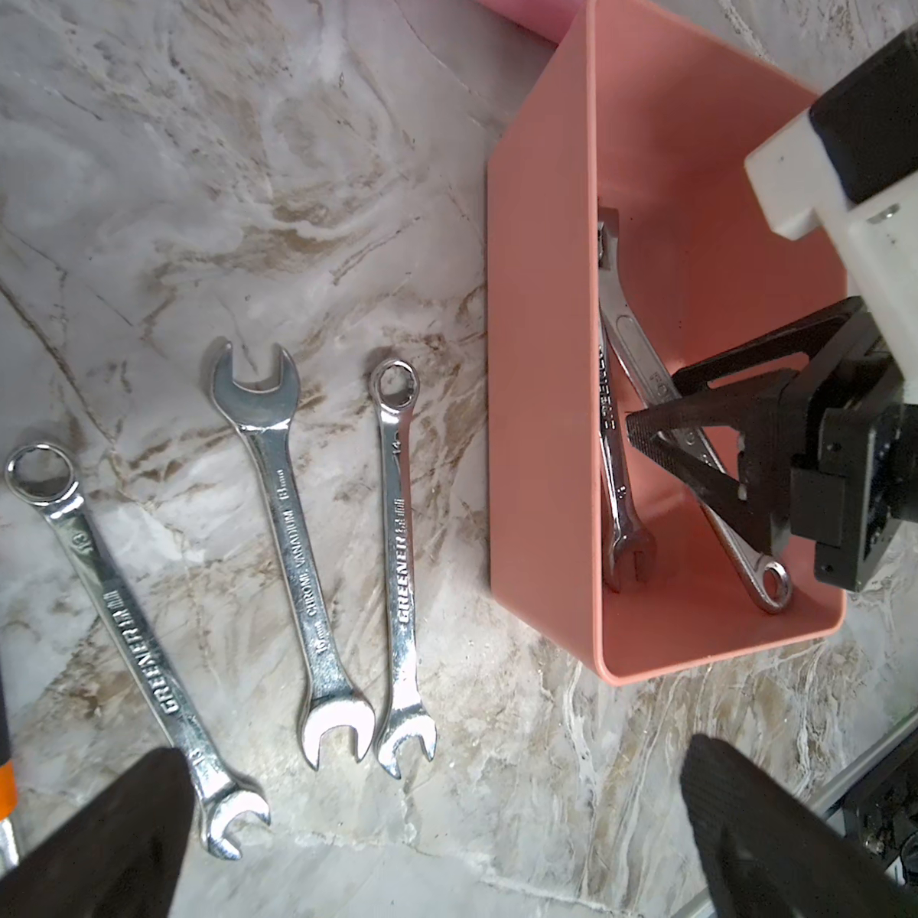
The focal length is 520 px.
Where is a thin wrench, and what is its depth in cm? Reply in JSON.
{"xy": [229, 795], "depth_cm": 20.5}
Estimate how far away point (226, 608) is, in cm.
20.7
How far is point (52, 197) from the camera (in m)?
0.179
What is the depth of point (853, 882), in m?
0.060
